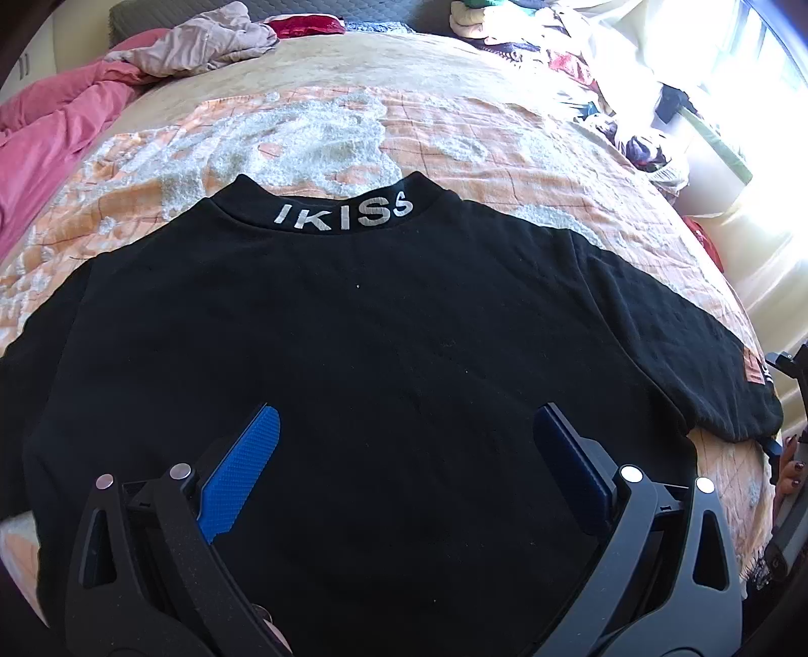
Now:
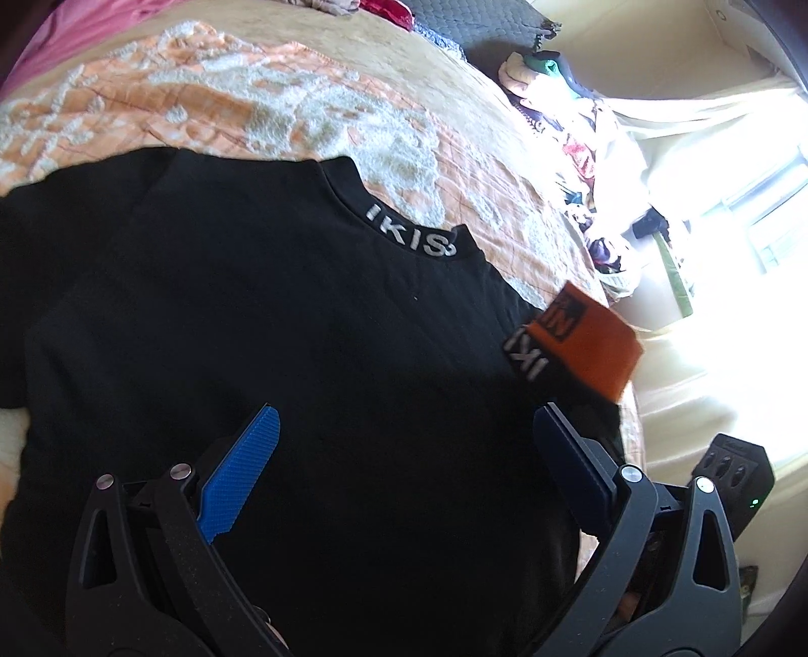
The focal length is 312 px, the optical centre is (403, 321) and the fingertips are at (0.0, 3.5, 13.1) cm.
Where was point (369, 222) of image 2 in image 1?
[280, 226]
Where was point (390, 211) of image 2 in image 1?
[311, 202]
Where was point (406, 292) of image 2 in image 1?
[338, 282]
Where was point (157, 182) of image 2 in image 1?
[84, 293]
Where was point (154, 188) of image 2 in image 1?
[83, 298]
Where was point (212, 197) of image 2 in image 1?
[122, 284]
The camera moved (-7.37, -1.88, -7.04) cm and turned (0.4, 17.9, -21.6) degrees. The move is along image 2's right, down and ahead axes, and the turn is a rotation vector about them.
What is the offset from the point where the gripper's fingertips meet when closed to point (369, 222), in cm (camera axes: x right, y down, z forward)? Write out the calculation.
Match in image 1: (280, 226)
Lens distortion: small
Corrected for the turn = (280, 226) rotated by (-0.4, -17.9, 21.6) degrees = (206, 147)
Parallax in x = 206 − 369 = -163 px
Pixels from centre = 206 − 403 = -197 px
Depth = (focal length × move right − pixels from centre × move ahead) ÷ parallax = (312 × (-7.37) − (-197) × (-7.04)) ÷ (-163) = (-2299.44 − 1386.88) ÷ (-163) = -3686.32 ÷ (-163) = 22.6 cm
Right of the camera ≈ -2.5 cm
Down from the camera ≈ -7.5 cm
Offset = (right, down, depth) − fingertips = (-2.5, -7.5, 22.6) − (0.0, 3.5, 13.1) = (-2.5, -11.0, 9.5) cm
Between the fingers? no
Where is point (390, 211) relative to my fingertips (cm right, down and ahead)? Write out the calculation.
Match in image 1: (311, 202)
Lens distortion: small
Corrected for the turn = (311, 202) rotated by (-0.4, -17.9, 21.6) degrees = (254, 141)
Parallax in x = 254 − 390 = -136 px
Pixels from centre = 254 − 403 = -149 px
Depth = (focal length × move right − pixels from centre × move ahead) ÷ parallax = (312 × (-7.37) − (-149) × (-7.04)) ÷ (-136) = (-2299.44 − 1048.96) ÷ (-136) = -3348.4 ÷ (-136) = 24.6 cm
Right of the camera ≈ -1.1 cm
Down from the camera ≈ -9.1 cm
Offset = (right, down, depth) − fingertips = (-1.1, -9.1, 24.6) − (0.0, 3.5, 13.1) = (-1.1, -12.6, 11.5) cm
Between the fingers? no
